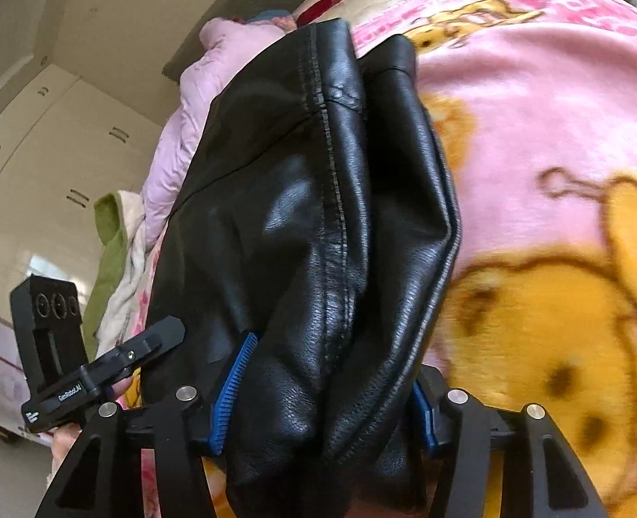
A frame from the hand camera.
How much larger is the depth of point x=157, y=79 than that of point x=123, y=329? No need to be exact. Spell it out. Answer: one hundred five centimetres
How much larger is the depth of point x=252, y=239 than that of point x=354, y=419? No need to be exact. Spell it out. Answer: five centimetres
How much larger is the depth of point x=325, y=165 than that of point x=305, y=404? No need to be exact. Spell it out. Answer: three centimetres
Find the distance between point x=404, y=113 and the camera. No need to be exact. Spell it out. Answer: ten centimetres
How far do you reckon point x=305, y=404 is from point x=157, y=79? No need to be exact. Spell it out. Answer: two hundred ninety-three centimetres
